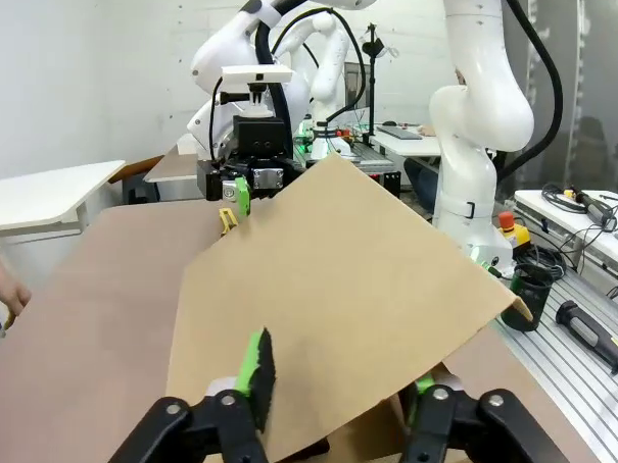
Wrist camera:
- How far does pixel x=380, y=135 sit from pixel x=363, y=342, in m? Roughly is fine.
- Approximately 2.20 metres
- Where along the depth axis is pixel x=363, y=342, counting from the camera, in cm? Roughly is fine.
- Approximately 15 centimetres
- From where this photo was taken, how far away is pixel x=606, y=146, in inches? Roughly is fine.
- Approximately 81 inches
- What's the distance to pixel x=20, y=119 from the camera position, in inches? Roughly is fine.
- Approximately 60 inches
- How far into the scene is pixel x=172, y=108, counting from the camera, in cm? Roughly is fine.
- Approximately 278 centimetres
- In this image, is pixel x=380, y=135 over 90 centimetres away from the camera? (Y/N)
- Y
